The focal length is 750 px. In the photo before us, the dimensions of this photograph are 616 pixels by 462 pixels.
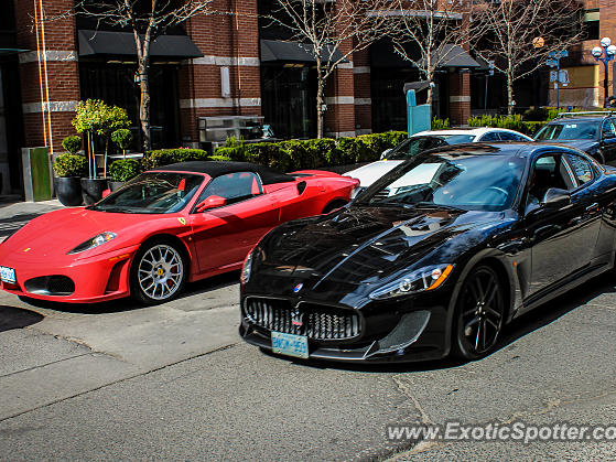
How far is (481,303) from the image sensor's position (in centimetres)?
540

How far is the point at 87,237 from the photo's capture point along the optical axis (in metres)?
7.48

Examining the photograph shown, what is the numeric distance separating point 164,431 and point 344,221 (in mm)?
2538

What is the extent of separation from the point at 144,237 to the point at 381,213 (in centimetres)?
257

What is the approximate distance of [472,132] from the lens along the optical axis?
13.9m

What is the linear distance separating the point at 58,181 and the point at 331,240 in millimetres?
11544

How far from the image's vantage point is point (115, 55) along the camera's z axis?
58.2 ft

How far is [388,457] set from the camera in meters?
4.01

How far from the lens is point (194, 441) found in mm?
4274

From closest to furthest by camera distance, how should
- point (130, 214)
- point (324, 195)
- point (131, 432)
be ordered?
point (131, 432)
point (130, 214)
point (324, 195)

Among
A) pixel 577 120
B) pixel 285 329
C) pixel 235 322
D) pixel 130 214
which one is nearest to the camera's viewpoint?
pixel 285 329

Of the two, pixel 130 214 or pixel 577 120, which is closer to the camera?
pixel 130 214

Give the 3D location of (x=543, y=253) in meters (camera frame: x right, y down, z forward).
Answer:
(1.92, 0.18, 6.09)

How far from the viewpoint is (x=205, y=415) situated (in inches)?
184

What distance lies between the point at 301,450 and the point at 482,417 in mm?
1150

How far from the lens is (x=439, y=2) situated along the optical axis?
25.9 metres

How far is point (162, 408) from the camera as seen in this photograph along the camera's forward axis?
482cm

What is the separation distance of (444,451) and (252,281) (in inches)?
81.2

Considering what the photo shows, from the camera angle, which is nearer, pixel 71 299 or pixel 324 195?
pixel 71 299

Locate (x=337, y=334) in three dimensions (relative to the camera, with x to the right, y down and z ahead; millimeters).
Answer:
(202, 704, 5065)

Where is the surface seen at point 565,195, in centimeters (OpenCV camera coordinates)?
(222, -30, 644)

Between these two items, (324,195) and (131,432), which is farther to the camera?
(324,195)

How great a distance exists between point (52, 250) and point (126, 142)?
898cm
